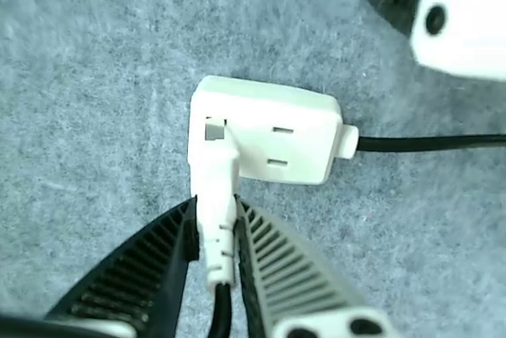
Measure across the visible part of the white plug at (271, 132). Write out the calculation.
True size ≈ 6.0 cm
Edges: (190, 120), (357, 145)
Apparent size = √((357 − 190)² + (145 − 120)²) = 169 px
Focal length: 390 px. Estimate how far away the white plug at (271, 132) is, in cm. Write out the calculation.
Distance from the camera = focal length × true size ÷ apparent size = 390 × 6.0 ÷ 169 = 13.8 cm
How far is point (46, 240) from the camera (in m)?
0.17
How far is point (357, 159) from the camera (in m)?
0.15
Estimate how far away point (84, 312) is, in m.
0.08
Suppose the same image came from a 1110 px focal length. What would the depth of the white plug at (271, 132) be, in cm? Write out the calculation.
Distance from the camera = focal length × true size ÷ apparent size = 1110 × 6.0 ÷ 169 = 39.4 cm
